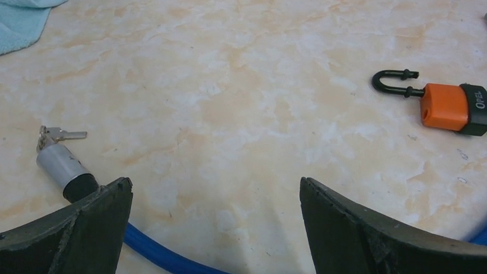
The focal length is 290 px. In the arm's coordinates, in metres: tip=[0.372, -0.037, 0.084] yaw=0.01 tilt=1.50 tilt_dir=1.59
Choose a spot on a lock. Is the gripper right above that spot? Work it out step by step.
Lock: pixel (456, 106)
Where the gripper would land: (221, 231)
Gap right in the picture ≈ 0.194 m
Gap up in the picture ≈ 0.092 m
Picture right, in the arm's axes = (cos(yaw), sin(yaw)) = (cos(0.01), sin(0.01)) = (1.000, 0.010)
Picture up, in the arm's axes = (-sin(yaw), cos(yaw)) = (-0.010, 1.000)
Move = gap right × picture right + gap up × picture up = 0.194 × (1.000, 0.010) + 0.092 × (-0.010, 1.000) = (0.193, 0.094) m
Target = tip + move = (0.372, -0.037) + (0.193, 0.094) = (0.565, 0.057) m
Length of the move = √(0.193² + 0.094²) = 0.215 m
Lined up (within 0.02 m)? 0.215 ≥ 0.02, so no
